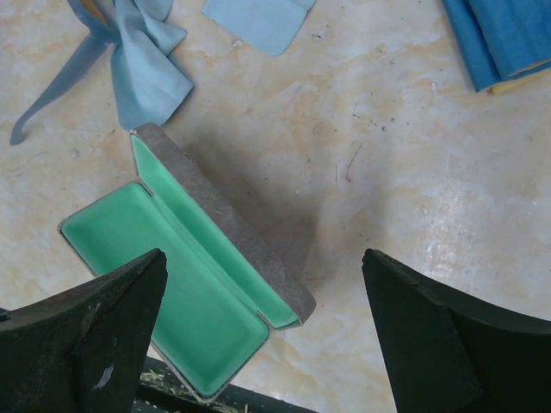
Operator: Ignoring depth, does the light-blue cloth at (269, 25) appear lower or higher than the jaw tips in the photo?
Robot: higher
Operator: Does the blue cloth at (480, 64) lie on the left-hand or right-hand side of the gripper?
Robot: right
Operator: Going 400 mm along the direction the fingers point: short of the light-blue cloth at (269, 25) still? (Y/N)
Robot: N
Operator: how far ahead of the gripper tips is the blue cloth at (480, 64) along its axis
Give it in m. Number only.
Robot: 0.11
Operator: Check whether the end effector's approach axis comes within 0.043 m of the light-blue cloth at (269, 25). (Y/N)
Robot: Y
